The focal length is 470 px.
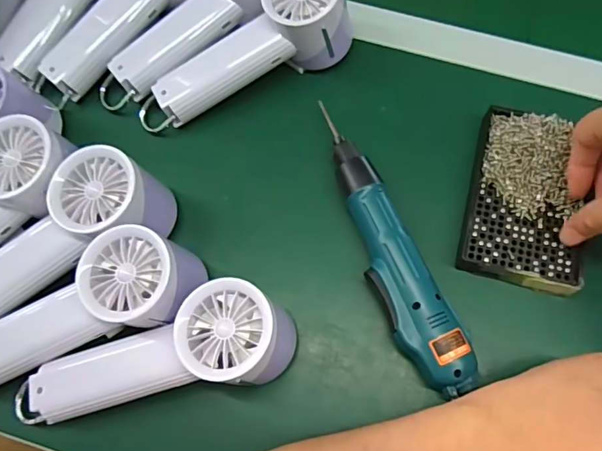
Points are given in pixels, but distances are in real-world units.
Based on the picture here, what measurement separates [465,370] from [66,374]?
0.263m

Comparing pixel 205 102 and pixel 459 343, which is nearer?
pixel 459 343

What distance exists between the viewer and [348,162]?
36.5cm

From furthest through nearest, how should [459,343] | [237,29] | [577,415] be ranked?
1. [237,29]
2. [459,343]
3. [577,415]

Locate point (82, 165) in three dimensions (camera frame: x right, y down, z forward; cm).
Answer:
(-14.8, -4.0, 34.9)

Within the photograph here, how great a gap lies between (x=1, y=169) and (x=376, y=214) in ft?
0.861

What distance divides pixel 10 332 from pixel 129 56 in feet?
0.774

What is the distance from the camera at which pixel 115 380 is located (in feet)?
1.045

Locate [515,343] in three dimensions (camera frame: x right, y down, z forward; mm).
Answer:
(162, 90, 338)

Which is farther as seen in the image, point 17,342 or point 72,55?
point 72,55

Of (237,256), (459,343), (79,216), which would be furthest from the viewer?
(237,256)

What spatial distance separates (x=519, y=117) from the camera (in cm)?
37.1

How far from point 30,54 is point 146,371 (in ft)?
0.959

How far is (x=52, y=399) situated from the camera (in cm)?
32.5

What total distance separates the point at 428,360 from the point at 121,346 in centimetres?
20.3

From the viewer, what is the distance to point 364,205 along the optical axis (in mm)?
348

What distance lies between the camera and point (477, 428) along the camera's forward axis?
0.241 metres

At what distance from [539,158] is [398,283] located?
0.151 m

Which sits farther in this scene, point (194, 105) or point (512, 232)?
point (194, 105)

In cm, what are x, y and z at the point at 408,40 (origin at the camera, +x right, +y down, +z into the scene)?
(9.9, -16.5, 42.6)

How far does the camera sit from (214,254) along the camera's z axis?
37.9 cm

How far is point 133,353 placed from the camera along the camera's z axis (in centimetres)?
32.0

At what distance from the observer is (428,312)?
313 mm
